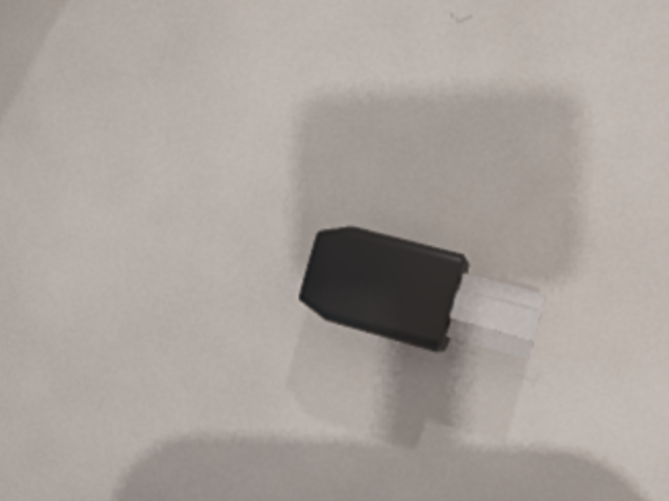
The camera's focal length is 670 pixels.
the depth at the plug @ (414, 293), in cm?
It's roughly 11.6 cm from the lens.
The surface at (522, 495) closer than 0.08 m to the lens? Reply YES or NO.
NO.
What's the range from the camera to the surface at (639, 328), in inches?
Around 4.6 in.
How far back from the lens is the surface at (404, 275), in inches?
4.6 in, roughly.
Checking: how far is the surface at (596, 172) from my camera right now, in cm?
Close to 12.2 cm.
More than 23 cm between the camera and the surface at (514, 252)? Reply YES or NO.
NO.
